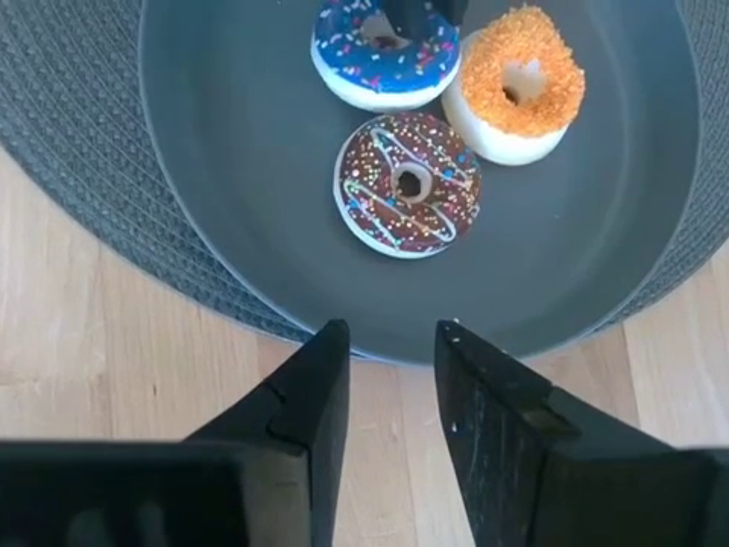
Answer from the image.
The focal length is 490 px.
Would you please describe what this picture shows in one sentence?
A black gripper is held above a wooden surface, facing a dark round plate on a grey mat with three decorated toy-like donuts topped in blue, orange and brown.
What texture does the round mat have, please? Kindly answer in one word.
Woven
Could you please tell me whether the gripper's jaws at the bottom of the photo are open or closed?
They are open
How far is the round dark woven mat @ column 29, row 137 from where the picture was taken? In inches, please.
6.0
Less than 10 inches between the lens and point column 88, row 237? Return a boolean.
true
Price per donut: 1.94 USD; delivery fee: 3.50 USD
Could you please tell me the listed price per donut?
1.94 USD
